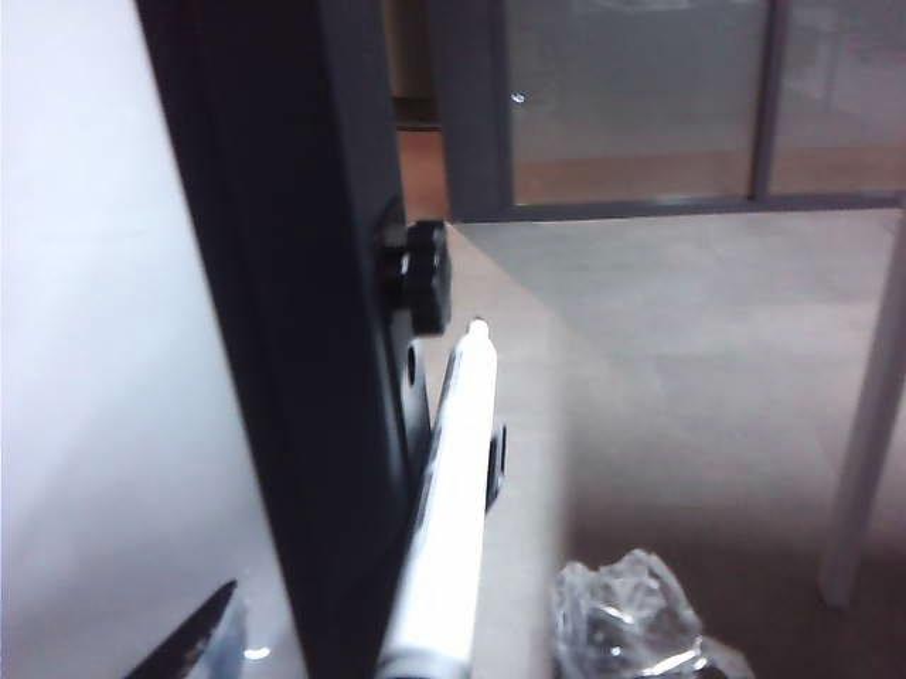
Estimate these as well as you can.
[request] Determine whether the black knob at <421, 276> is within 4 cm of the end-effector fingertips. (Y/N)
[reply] N
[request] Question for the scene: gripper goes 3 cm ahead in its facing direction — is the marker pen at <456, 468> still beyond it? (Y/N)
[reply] Y
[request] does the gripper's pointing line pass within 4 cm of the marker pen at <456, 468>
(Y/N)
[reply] Y
